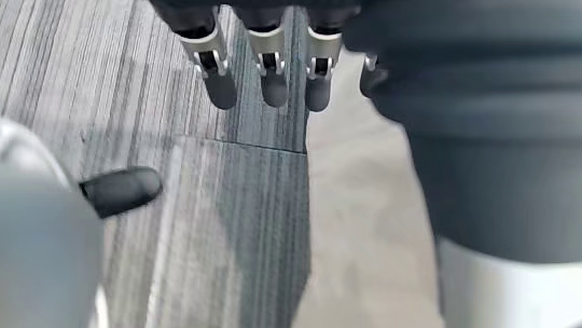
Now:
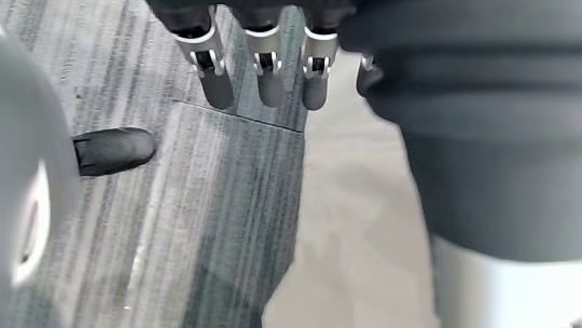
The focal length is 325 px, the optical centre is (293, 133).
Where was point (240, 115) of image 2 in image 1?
[241, 143]
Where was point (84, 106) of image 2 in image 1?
[90, 149]
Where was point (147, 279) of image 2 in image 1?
[164, 319]
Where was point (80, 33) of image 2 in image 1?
[82, 82]
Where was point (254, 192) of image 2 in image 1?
[263, 216]
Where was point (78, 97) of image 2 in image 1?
[83, 142]
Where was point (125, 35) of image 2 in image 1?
[125, 78]
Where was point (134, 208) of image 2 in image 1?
[145, 246]
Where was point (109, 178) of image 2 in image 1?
[118, 218]
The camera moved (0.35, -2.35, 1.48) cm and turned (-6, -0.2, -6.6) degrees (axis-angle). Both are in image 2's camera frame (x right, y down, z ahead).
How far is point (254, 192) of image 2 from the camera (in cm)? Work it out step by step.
In image 1: (263, 216)
Lens distortion: small
Without the rotation = (263, 216) rotated by (6, 0.2, 6.6) degrees = (258, 177)
Shift in y = 177 − 192 = -15 px
Pixels from centre = 177 − 133 = 44 px
Depth = (focal length × move down − pixels from centre × move ahead) / shift = (325 × (-2.35) − 44 × 1.48) / (-15) = (-763.75 − 65.12) / (-15) = -828.87 / (-15) = 55.3 cm
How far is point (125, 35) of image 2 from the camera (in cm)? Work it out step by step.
In image 1: (125, 78)
Lens distortion: small
Without the rotation = (125, 78) rotated by (6, 0.2, 6.6) degrees = (132, 23)
Shift in y = 23 − 35 = -12 px
Pixels from centre = 23 − 133 = -110 px
Depth = (focal length × move down − pixels from centre × move ahead) / shift = (325 × (-2.35) − (-110) × 1.48) / (-12) = (-763.75 − (-162.8)) / (-12) = -600.95 / (-12) = 50.1 cm
